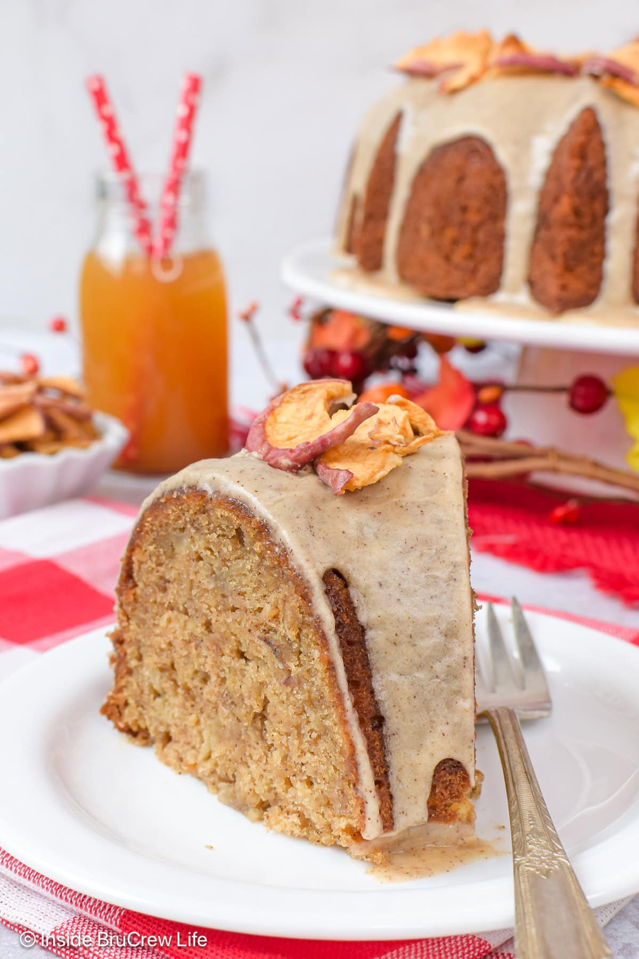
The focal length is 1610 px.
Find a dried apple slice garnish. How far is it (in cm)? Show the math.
Location: (305, 423)
Opposite edges: (248, 450), (371, 403)
Size in the image = √((371 − 248)² + (450 − 403)²) = 132 px
Actual size ≈ 3.8 cm
Depth = focal length × actual size / size in the image = 1610 × 3.8 / 132 = 46.3 cm
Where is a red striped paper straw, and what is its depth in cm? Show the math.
Location: (176, 163)
Opposite edges: (161, 257), (194, 73)
Size in the image = √((194 − 161)² + (257 − 73)²) = 187 px
Actual size ≈ 8.0 cm
Depth = focal length × actual size / size in the image = 1610 × 8.0 / 187 = 68.9 cm
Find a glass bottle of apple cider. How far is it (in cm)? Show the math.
Location: (157, 333)
Opposite edges: (142, 180), (171, 471)
Size in the image = √((171 − 142)² + (471 − 180)²) = 292 px
Actual size ≈ 13.0 cm
Depth = focal length × actual size / size in the image = 1610 × 13.0 / 292 = 71.7 cm
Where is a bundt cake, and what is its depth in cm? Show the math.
Location: (310, 623)
Opposite edges: (298, 388), (321, 841)
Size in the image = √((321 − 298)² + (841 − 388)²) = 454 px
Actual size ≈ 12.4 cm
Depth = focal length × actual size / size in the image = 1610 × 12.4 / 454 = 44.0 cm
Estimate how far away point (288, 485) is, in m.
0.438
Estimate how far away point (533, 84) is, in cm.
63.5
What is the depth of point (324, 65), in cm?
97.0
